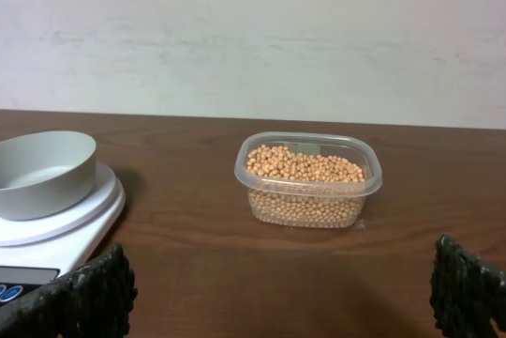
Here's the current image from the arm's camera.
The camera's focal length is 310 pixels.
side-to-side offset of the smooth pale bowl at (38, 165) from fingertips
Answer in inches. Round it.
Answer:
Close to 11in to the left.
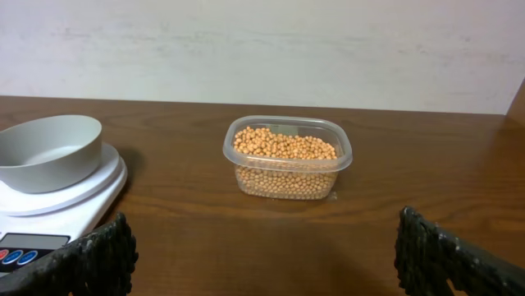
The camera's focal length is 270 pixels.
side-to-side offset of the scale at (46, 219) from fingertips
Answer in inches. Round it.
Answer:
Close to 9in to the left.
